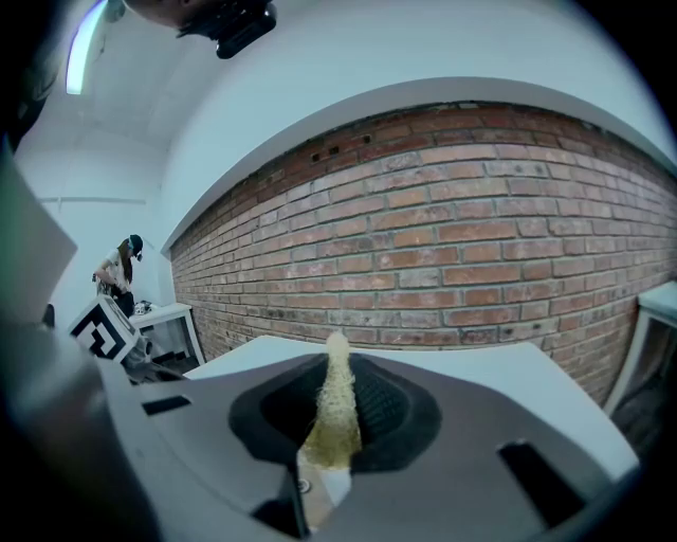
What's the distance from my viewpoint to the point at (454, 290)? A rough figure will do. 0.38 m
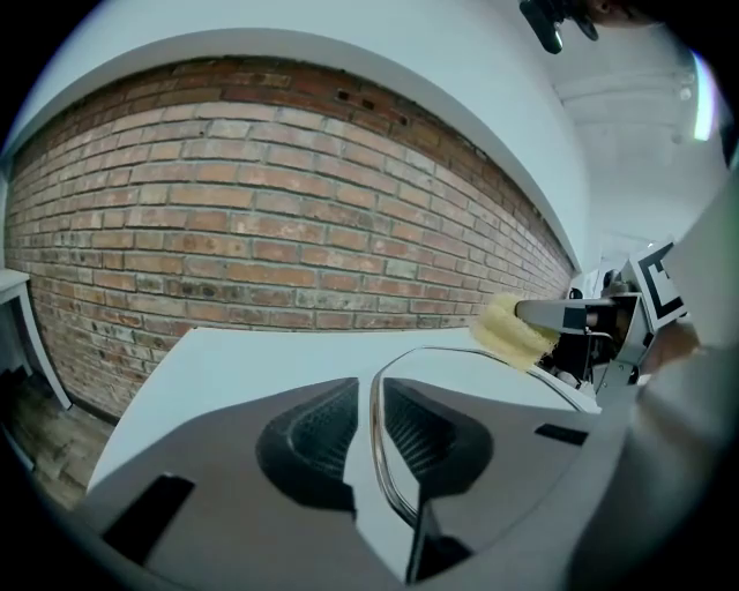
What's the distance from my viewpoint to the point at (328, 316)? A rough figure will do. 0.49 m
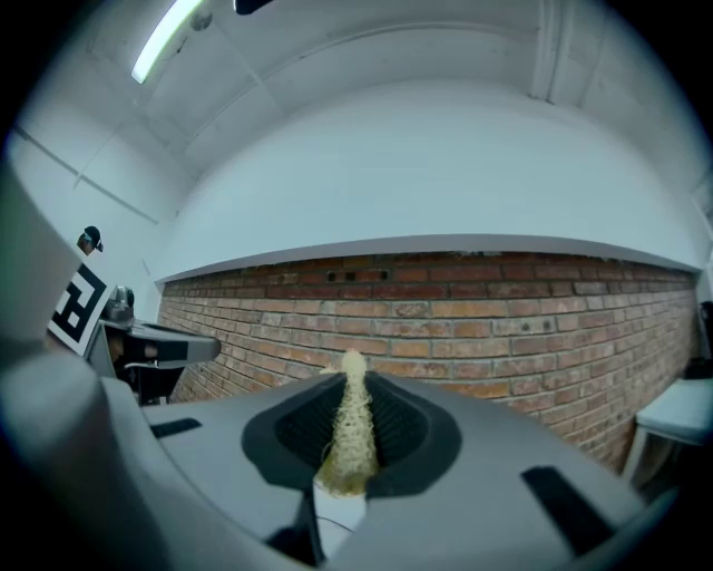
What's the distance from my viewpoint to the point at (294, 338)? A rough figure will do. 0.58 m
